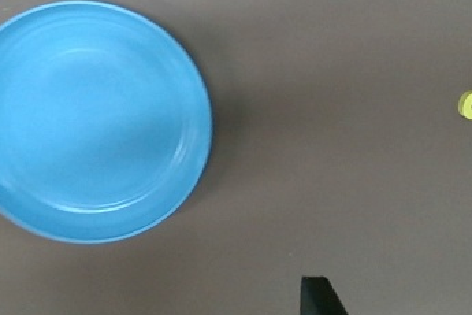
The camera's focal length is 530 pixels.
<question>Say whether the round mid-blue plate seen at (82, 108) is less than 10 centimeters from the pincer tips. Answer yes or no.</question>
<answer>No.</answer>
